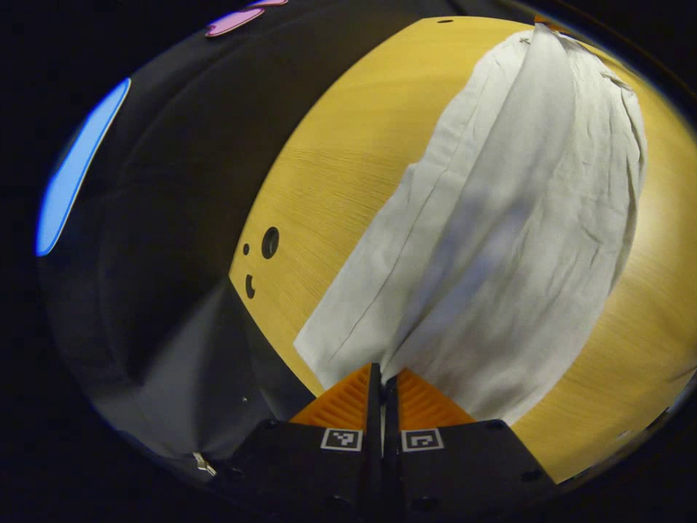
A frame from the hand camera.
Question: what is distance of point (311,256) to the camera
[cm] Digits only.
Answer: 28.9

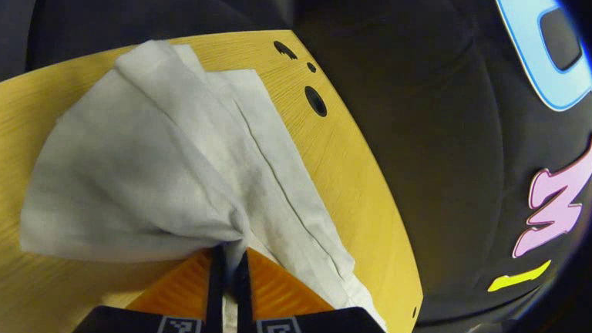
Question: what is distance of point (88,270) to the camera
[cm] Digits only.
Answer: 7.5

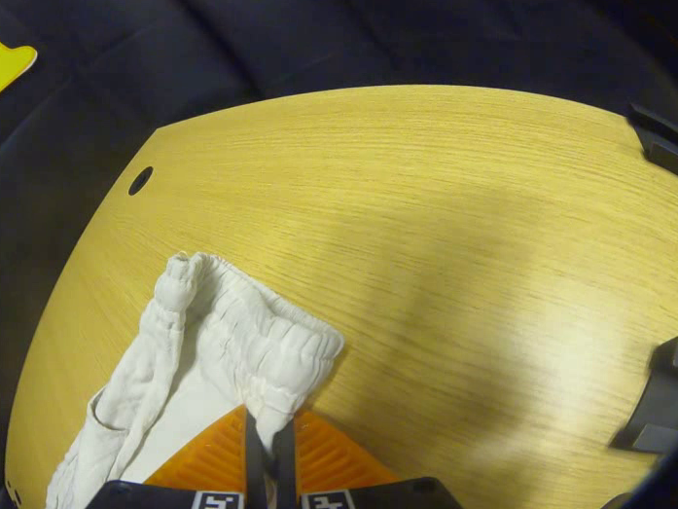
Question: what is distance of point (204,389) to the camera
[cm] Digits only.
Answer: 14.4

